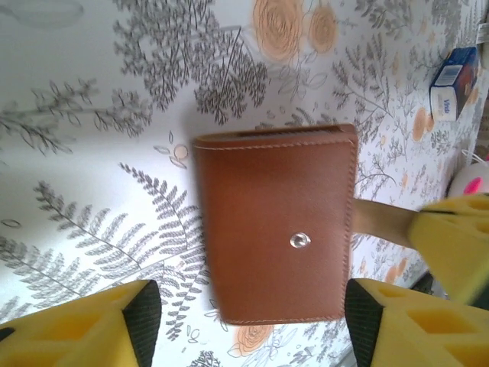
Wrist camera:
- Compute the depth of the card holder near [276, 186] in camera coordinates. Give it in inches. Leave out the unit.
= 5.3
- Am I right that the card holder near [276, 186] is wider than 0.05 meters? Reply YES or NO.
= YES
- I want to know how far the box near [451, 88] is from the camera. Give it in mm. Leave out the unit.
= 326
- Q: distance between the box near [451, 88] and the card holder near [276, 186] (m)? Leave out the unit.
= 0.306
